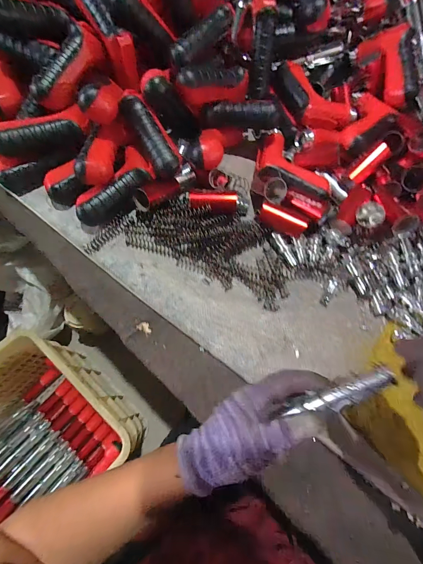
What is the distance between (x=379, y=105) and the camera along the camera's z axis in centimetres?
42.6

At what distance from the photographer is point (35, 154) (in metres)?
0.380

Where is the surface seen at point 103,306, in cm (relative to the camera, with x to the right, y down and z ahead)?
(-13.1, 3.0, 34.8)

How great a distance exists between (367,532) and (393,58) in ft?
1.993

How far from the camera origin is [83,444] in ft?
2.468

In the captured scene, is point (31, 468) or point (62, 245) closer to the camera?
point (62, 245)

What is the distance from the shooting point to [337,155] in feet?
1.350

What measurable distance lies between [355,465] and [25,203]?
524mm

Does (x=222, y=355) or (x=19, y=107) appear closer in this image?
(x=222, y=355)

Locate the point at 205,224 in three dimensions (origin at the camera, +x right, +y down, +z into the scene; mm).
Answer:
(-7, -76, 378)

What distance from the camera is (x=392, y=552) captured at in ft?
0.940

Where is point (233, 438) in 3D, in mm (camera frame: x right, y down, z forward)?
(18, 127, 232)

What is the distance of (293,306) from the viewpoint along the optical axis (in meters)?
0.369

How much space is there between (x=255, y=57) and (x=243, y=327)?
15.62 inches

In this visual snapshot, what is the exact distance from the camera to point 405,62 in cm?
41.3

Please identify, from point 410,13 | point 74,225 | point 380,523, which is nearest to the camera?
point 380,523

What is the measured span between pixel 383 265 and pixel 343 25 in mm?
399

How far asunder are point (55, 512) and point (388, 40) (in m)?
0.713

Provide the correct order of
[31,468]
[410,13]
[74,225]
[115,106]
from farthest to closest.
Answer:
[31,468] > [410,13] > [74,225] > [115,106]

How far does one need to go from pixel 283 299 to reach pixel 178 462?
21.9cm

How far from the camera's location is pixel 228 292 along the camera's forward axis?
0.369 metres

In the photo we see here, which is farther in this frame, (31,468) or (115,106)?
(31,468)

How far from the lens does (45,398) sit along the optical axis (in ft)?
2.627
